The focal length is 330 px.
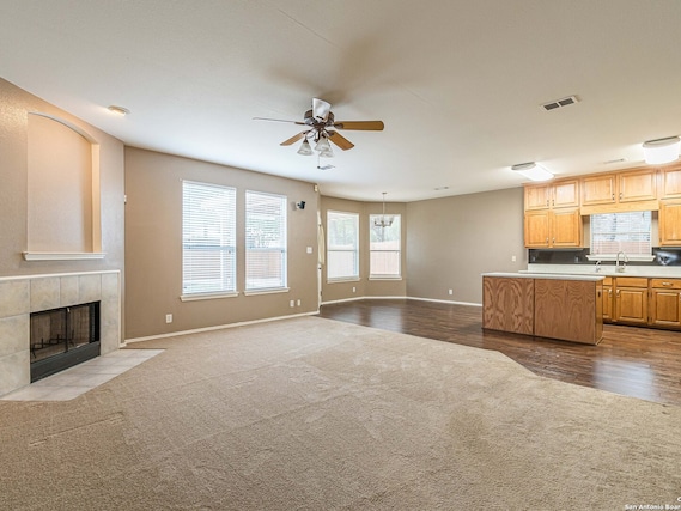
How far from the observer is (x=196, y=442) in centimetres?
222

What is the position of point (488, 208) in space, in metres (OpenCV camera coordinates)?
(3.50, -1.10, 7.79)

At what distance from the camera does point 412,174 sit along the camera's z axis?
626 cm

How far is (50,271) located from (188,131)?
2143 millimetres

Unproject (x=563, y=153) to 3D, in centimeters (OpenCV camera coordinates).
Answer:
(333, -152, 494)

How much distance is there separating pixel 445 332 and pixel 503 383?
7.23 feet

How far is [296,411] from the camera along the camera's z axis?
2640 mm

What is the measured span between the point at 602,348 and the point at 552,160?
292 centimetres

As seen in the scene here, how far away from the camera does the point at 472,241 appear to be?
8.11 metres

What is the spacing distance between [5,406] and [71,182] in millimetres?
2409

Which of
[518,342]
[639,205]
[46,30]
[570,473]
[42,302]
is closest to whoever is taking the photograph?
[570,473]

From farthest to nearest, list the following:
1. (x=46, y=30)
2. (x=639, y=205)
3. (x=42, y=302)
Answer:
(x=639, y=205), (x=42, y=302), (x=46, y=30)

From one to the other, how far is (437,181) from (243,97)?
15.3ft

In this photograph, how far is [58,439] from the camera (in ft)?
7.42

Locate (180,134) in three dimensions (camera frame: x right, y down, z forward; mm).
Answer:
(-2031, -1534, 4255)

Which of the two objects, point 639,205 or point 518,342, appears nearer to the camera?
point 518,342

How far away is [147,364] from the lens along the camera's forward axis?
3.81 m

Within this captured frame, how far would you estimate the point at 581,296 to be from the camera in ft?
15.0

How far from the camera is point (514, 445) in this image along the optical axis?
6.94 ft

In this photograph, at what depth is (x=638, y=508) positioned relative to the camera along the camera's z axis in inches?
62.8

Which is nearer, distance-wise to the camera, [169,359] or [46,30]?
[46,30]

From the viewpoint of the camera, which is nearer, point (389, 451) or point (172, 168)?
point (389, 451)

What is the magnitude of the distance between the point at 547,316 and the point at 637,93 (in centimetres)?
301
